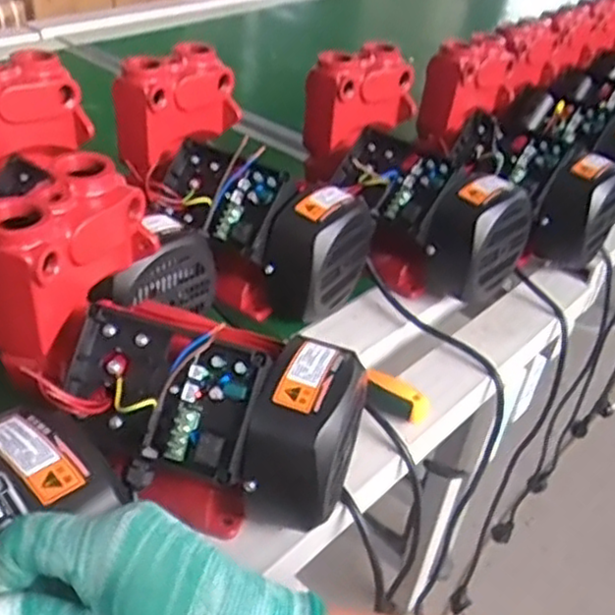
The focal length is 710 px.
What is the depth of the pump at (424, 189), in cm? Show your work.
Endpoints: (308, 73), (499, 287)
Real size ≈ 30.7 cm
Size in the image = √((499 - 308)² + (287 - 73)²) = 287 px
Distance from the camera = focal length × real size / size in the image = 710 × 30.7 / 287 = 75.9 cm
